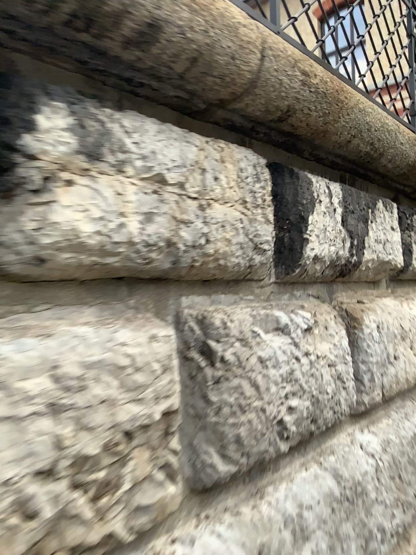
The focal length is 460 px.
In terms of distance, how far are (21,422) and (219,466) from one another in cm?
49

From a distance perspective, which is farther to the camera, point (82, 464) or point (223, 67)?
point (223, 67)

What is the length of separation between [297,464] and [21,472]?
815mm

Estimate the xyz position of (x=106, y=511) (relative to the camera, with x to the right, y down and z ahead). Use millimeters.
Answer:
(-163, 387, 745)

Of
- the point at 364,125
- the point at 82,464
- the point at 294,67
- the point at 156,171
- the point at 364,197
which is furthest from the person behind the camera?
the point at 364,197

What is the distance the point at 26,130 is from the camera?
0.72m

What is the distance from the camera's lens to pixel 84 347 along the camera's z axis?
72cm

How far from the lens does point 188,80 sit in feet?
3.04

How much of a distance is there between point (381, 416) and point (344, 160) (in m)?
0.91

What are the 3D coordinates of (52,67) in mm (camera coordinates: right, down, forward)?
(-279, -367, 831)

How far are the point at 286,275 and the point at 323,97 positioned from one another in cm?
49

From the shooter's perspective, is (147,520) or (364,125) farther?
(364,125)

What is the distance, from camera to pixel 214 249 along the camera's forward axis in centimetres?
101

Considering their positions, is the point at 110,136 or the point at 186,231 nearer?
the point at 110,136

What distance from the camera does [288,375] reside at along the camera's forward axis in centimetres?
114

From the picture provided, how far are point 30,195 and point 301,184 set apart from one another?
82cm

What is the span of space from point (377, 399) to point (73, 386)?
3.97ft

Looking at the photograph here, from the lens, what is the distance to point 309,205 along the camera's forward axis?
52.6 inches

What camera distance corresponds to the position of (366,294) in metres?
1.73

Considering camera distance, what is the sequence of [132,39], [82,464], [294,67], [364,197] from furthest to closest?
[364,197], [294,67], [132,39], [82,464]

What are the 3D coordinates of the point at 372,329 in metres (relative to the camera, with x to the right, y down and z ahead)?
(0.58, 0.20, 1.60)

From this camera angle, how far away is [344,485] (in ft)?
4.12

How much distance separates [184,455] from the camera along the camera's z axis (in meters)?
0.93
